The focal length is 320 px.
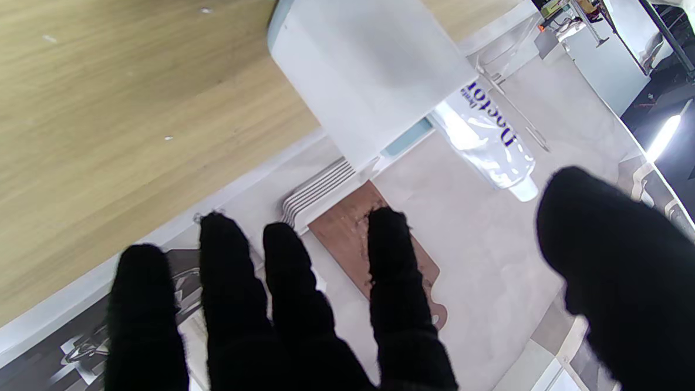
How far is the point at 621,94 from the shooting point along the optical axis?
2970 mm

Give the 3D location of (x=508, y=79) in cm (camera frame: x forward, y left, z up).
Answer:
(94.2, -47.2, 33.9)

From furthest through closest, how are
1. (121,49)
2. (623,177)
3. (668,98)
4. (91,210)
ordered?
(668,98) → (623,177) → (91,210) → (121,49)

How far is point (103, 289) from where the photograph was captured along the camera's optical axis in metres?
0.484

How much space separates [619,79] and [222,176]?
377.0 centimetres

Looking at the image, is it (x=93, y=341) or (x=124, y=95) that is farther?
(x=93, y=341)

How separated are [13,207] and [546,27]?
4.495 ft

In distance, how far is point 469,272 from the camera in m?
0.678

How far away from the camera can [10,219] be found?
207 millimetres

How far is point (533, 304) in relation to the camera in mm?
703

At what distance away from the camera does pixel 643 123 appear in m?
2.960

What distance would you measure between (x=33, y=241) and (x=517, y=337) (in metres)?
0.786

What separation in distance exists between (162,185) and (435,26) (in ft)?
0.998

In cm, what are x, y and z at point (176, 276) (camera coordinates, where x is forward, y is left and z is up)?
(51.9, 27.9, -13.3)

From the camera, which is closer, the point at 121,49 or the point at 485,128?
the point at 121,49

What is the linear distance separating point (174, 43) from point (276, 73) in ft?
0.400

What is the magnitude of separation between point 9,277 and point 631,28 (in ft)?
8.698

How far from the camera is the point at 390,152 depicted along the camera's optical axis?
0.672 feet

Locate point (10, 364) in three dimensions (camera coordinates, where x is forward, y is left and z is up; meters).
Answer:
(0.438, 0.478, -0.240)

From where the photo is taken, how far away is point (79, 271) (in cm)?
39.8

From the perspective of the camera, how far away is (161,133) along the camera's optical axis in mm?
246

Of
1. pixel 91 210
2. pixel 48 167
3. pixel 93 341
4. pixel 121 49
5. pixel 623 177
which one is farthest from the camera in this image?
pixel 623 177

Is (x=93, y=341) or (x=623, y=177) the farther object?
(x=623, y=177)
